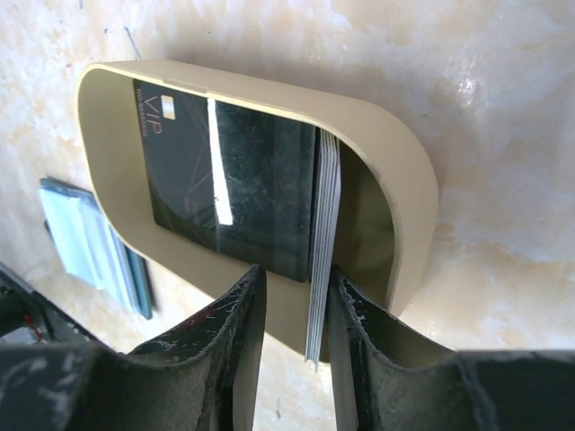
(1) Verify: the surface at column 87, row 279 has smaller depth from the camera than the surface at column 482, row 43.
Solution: nope
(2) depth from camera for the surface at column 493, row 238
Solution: I'd estimate 13.8 centimeters.
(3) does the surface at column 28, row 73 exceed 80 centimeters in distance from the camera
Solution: nope
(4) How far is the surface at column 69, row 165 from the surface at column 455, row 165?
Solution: Approximately 33.4 centimeters.
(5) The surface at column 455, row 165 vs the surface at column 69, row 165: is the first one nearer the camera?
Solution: yep
